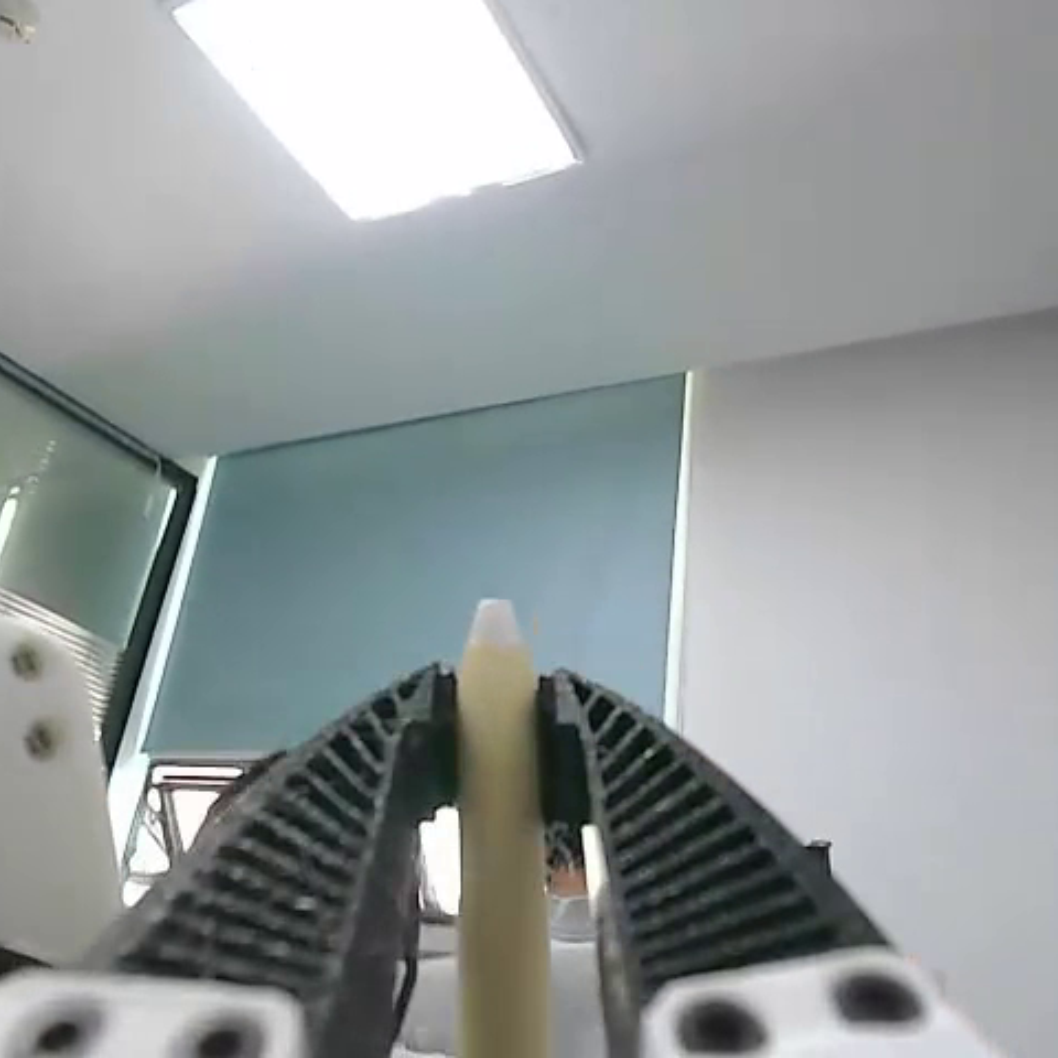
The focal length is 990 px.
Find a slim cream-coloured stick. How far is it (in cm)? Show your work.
Position in the image: (503, 942)
Edges: (459, 828), (541, 828)
Apparent size = 541 - 459 = 82 px
Real size ~ 1.1 cm
Depth = focal length * real size / apparent size = 990 * 1.1 / 82 = 13.3 cm
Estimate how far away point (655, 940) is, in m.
0.084
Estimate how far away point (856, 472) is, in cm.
264.2
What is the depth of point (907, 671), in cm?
238.1
